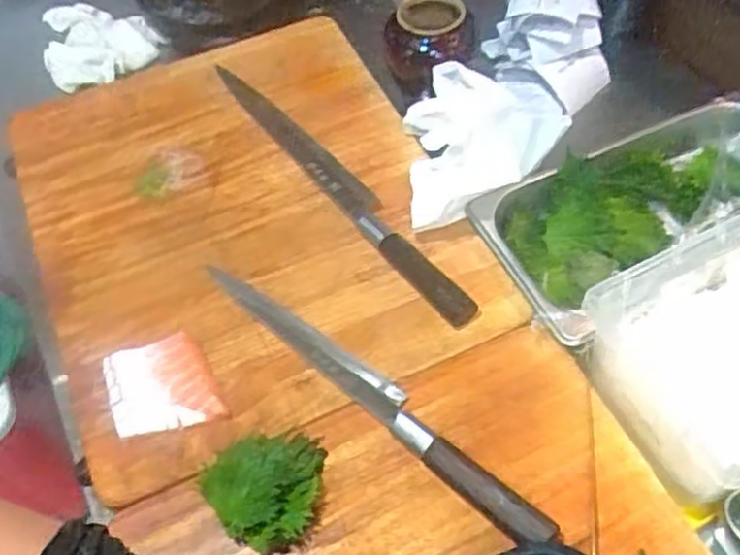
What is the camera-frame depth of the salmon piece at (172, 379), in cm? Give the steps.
Opposite edges: (108, 404), (211, 371)
Real size parallel to the image plane ≈ 8.8 cm
Apparent size = √((211 − 108)² + (404 − 371)²) = 108 px
Focal length ≈ 720 px
Distance from the camera = focal length × real size / apparent size = 720 × 8.8 / 108 = 58.7 cm
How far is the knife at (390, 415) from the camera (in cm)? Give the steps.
Opposite edges: (228, 273), (544, 543)
Real size parallel to the image plane ≈ 33.0 cm
Apparent size = √((544 − 228)² + (543 − 273)²) = 416 px
Distance from the camera = focal length × real size / apparent size = 720 × 33.0 / 416 = 57.1 cm
